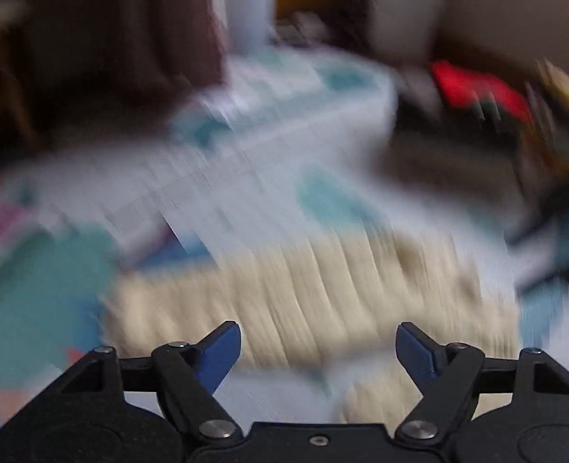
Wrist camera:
Answer this for the image: the blurred trousers at (x=309, y=294) closer to the camera than point (x=349, y=224)?
Yes.
Camera-to-point (x=543, y=338) range in mm? Number only.
389
Say the depth of point (x=209, y=186). In mm, please. Number only.
662
Which one's further back, point (x=443, y=396) or point (x=555, y=53)?
point (x=555, y=53)
What depth does the camera see point (x=540, y=4) at in mm? Number only.
923
the depth at point (x=550, y=297) in mm? Number only.
441
What is the direct line distance between the blurred trousers at (x=309, y=294) and point (x=209, y=186) in mm? Number only.
315
